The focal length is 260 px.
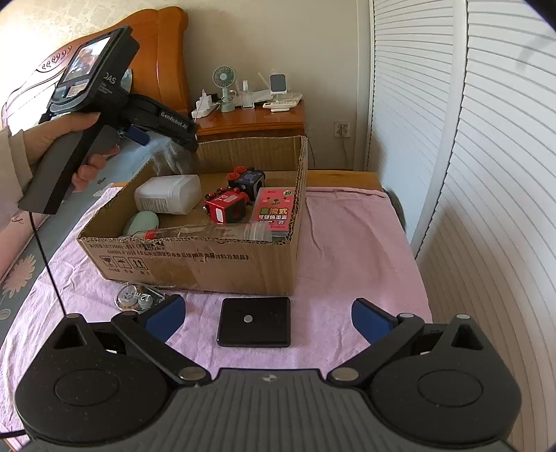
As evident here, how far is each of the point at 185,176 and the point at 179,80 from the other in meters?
0.854

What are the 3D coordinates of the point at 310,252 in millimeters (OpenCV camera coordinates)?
(47, 16, 298)

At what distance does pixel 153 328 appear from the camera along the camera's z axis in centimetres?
9.5

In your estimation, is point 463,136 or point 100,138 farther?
point 463,136

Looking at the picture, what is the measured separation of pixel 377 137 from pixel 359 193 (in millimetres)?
846

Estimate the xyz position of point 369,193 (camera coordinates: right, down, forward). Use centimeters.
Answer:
(15.2, -7.0, 37.0)

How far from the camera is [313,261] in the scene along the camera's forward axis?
0.288m

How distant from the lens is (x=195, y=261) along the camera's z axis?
23.0cm

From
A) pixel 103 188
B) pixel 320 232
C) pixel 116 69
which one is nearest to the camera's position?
pixel 116 69

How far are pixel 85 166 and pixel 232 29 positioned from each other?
44.26 inches

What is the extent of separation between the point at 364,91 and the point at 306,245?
108.6 cm

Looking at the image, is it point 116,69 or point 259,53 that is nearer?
point 116,69

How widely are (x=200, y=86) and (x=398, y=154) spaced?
0.940m

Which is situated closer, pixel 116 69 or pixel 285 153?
pixel 116 69

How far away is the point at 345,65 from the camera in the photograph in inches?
38.09

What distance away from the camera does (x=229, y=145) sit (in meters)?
0.402

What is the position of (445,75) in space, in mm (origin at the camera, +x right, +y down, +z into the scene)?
(389, -361, 386)

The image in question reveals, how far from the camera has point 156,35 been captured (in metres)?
0.794

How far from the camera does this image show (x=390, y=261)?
26.8 cm

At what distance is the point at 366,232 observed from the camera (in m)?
0.310

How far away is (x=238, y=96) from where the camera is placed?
3.282 ft

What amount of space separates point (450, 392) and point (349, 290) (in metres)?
0.216

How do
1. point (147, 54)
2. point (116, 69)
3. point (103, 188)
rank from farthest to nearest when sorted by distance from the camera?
point (147, 54) → point (103, 188) → point (116, 69)
